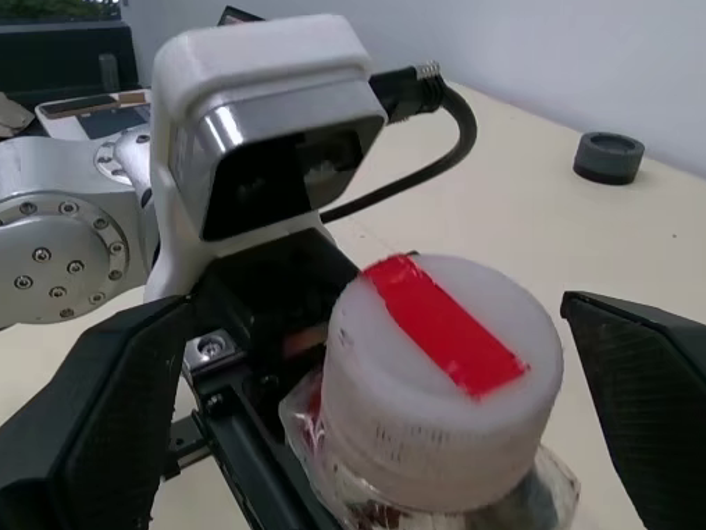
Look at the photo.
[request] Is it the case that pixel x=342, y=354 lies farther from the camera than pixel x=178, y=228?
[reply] no
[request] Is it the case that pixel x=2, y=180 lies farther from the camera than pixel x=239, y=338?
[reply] yes
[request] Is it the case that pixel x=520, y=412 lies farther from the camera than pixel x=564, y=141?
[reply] no
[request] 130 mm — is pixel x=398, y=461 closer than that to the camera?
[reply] yes
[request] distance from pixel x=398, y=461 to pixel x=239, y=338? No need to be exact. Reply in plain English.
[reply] My estimate is 60 mm.
